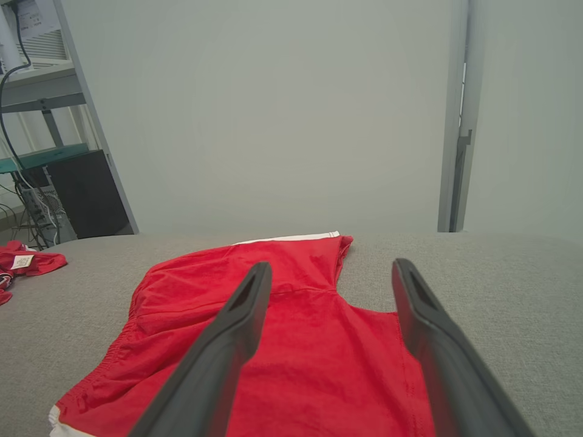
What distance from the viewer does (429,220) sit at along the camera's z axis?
0.779 metres

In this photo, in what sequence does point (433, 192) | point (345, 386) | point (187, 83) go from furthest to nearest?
point (187, 83) → point (433, 192) → point (345, 386)

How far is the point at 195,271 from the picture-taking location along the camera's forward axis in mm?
377

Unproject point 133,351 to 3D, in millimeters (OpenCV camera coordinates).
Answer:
(-144, 123, 282)

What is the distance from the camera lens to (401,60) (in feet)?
2.207

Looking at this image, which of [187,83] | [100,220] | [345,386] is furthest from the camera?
[100,220]

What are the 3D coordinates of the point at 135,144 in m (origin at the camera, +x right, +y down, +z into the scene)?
(-0.453, -0.215, 0.951)

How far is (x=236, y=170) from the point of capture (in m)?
0.888

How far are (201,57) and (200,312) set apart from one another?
71.2 centimetres

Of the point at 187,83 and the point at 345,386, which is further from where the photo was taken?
the point at 187,83

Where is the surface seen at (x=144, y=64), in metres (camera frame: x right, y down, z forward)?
(-0.379, -0.399, 0.850)

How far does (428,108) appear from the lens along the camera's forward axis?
0.689 metres

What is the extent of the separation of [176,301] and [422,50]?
0.696 m

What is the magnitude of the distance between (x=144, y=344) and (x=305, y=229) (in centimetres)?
64.2

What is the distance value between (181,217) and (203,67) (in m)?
0.443

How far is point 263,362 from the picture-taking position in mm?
255

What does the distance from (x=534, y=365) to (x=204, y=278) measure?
0.351 meters

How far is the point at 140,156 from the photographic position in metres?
0.963

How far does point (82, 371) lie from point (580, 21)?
3.226ft

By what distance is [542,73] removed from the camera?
0.594 meters

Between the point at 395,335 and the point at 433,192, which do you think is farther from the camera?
the point at 433,192

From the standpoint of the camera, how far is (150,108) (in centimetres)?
89.3

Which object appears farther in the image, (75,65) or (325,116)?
(75,65)
